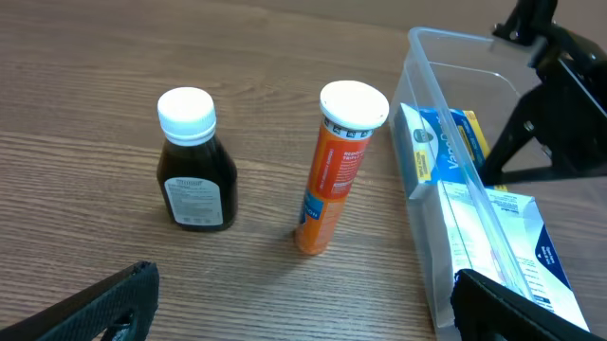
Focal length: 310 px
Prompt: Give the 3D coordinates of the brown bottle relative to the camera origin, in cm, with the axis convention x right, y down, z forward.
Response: (-6.5, -0.2, 18.6)

